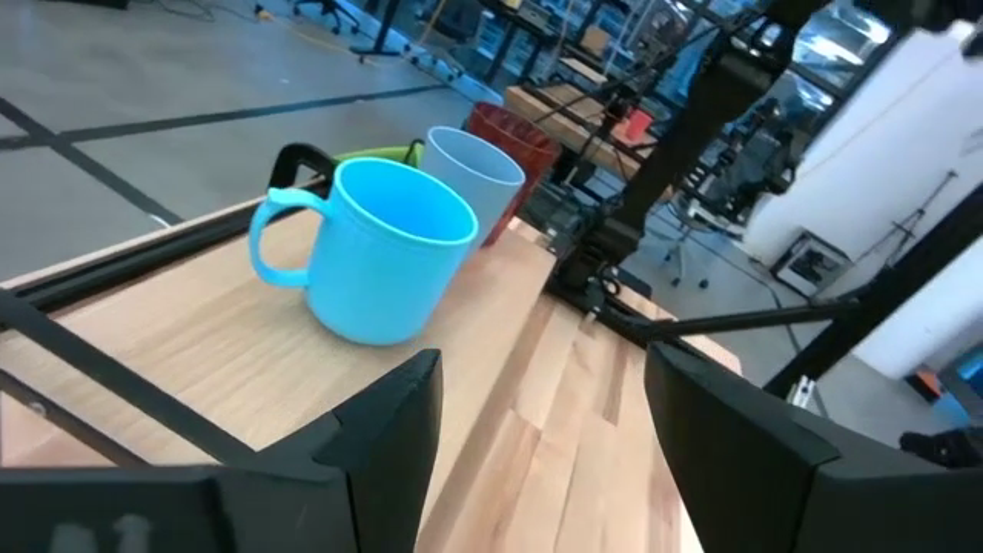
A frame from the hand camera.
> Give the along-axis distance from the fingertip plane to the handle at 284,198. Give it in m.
0.155 m.
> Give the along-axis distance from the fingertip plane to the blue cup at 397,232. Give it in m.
0.151 m.
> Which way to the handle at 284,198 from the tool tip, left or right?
Left.
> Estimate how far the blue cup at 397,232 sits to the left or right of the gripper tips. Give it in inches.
Left 2.4 in.
